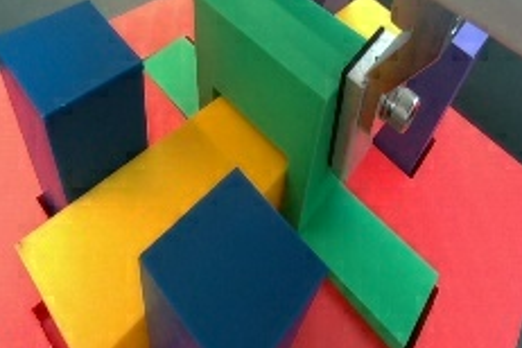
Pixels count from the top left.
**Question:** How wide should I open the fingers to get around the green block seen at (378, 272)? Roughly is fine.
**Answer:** 3 cm

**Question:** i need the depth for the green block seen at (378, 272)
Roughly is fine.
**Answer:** 14 cm

